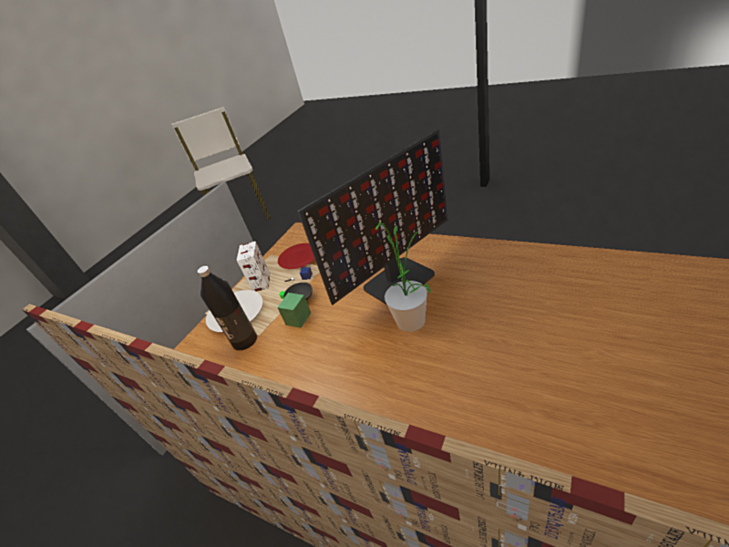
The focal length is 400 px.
- For the log: distance between the monitor at (368, 202) and the bottle at (227, 310)? Round it. Reply in plain English.
- The estimated distance from the bottle at (227, 310) to the monitor at (368, 202) is 0.5m.
- For the log: distance between the box at (294, 310) and the plate at (295, 256)? Round it. Reply in plain English.
- The estimated distance from the plate at (295, 256) to the box at (294, 310) is 0.4m.
- For the log: distance between the spot at pixel (382, 277) and the spot at pixel (189, 219)? Round it. Reply in plain English.
- The estimated distance from the spot at pixel (189, 219) to the spot at pixel (382, 277) is 1.0m.
- For the log: distance between the spot at pixel (215, 235) and the spot at pixel (230, 333)? Round it. Reply in plain English.
- The estimated distance from the spot at pixel (230, 333) to the spot at pixel (215, 235) is 0.8m.
- For the log: distance between the spot at pixel (557, 341) and the spot at pixel (322, 203)? Round it. Reply in plain English.
- The estimated distance from the spot at pixel (322, 203) to the spot at pixel (557, 341) is 0.7m.
- Is the plate at (295, 256) in excess of 0.7m from the lens? (yes/no)
- Yes
- Please verify whether the lens is less than 3m from the box at (294, 310). (yes/no)
- Yes
- Can you tell if the bottle at (227, 310) is more than 0.57m away from the camera? (yes/no)
- Yes
